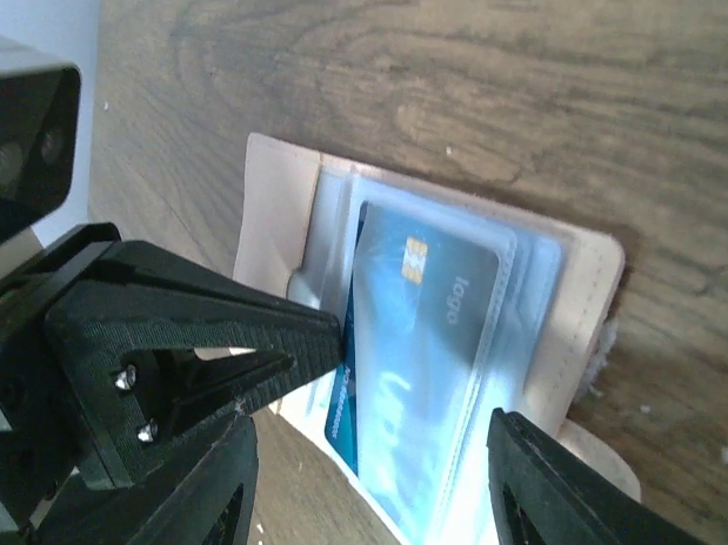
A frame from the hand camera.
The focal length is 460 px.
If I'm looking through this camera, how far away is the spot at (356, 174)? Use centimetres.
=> 14.5 cm
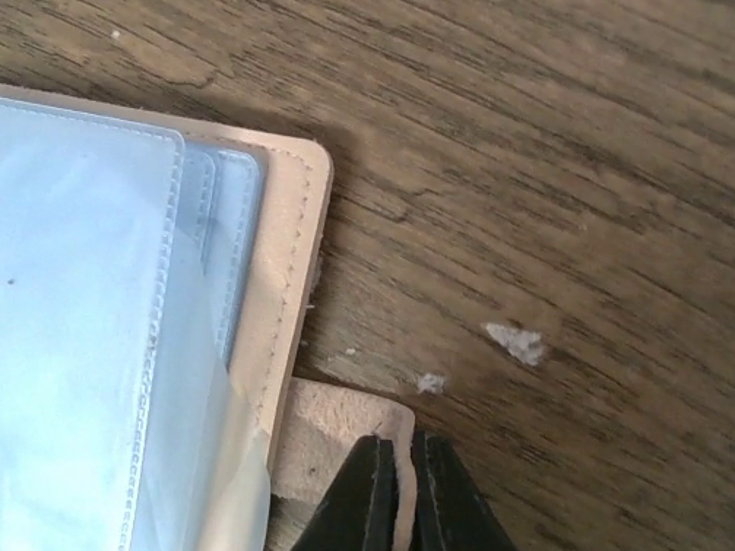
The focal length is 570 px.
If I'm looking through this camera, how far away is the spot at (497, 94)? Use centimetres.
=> 9.3 cm
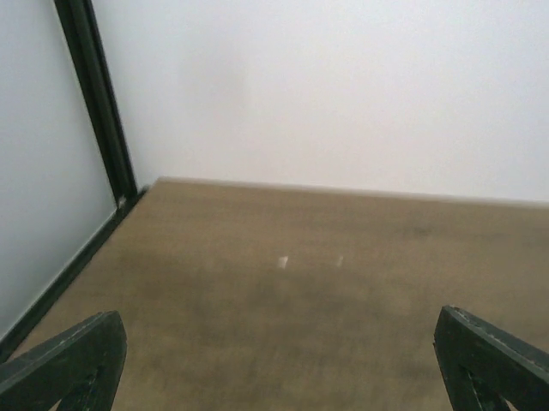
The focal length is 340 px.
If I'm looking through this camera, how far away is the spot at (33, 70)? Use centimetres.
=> 35.6 cm
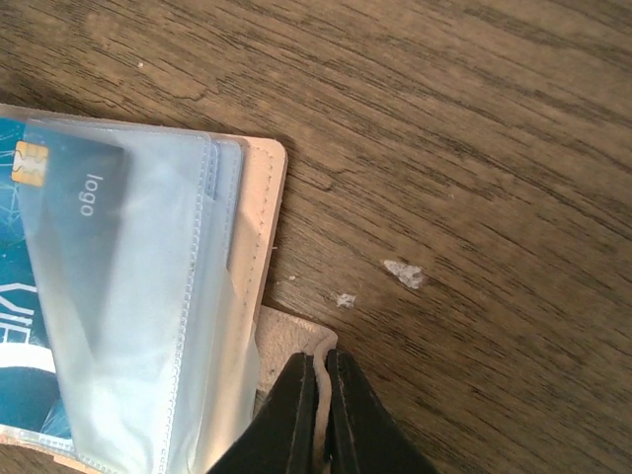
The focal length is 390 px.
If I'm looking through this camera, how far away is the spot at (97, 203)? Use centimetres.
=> 10.3 cm
